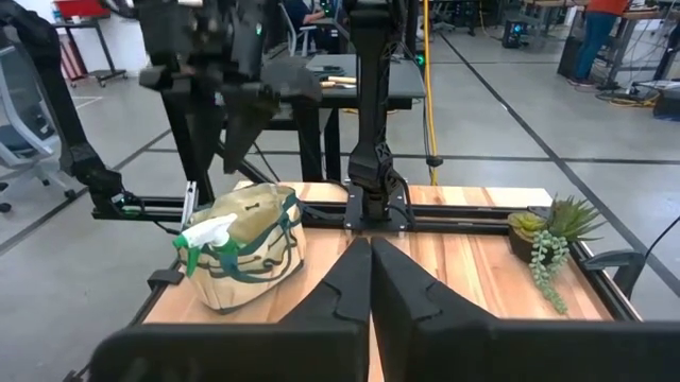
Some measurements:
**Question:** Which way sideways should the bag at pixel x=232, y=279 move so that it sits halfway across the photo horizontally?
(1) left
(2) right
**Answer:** (2)

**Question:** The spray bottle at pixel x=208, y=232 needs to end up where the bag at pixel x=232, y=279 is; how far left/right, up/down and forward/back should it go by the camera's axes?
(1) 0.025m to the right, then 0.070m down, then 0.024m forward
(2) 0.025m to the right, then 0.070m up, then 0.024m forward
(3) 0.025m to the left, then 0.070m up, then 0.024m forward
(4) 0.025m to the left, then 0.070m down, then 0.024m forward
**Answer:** (1)

